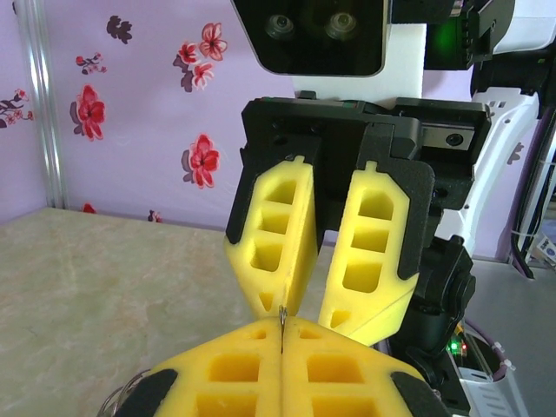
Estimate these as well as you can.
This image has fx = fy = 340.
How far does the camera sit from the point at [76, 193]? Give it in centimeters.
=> 82.3 centimeters
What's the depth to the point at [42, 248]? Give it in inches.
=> 23.5 inches
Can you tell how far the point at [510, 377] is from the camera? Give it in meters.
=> 0.391 meters
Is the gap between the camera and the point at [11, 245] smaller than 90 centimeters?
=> yes
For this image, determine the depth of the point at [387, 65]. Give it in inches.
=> 4.8 inches
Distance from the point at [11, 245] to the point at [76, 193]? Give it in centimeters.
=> 24.7 centimeters
